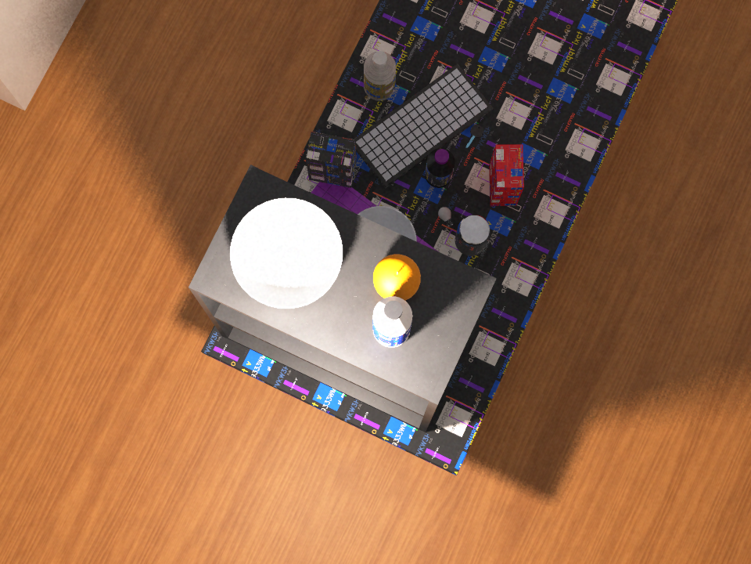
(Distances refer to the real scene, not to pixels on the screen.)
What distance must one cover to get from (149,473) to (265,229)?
4.845 ft

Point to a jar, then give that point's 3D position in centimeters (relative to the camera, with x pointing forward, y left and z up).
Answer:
(472, 235), at (299.3, -20.5, 9.8)

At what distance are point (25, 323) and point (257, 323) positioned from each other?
4.302 ft

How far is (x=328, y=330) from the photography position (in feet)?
8.17

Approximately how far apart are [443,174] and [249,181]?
0.61 meters

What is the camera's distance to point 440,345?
248.7 cm

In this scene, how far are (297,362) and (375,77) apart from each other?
63.0 centimetres

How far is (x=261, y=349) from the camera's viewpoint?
3.05 meters

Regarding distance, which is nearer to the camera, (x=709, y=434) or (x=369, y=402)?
(x=369, y=402)

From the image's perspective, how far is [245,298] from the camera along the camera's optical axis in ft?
8.21

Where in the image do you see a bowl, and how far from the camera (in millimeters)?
(286,253), 2513 millimeters

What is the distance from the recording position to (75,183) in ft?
12.93

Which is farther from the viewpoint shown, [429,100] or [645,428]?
[645,428]

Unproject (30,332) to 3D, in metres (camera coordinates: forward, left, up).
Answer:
(3.864, 0.938, -0.137)

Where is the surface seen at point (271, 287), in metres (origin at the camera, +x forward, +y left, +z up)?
(2.496, 0.182, -0.010)

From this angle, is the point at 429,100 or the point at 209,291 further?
the point at 429,100

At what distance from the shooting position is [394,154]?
3.13 meters

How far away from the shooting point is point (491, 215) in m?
3.12

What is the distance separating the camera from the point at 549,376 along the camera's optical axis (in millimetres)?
3845
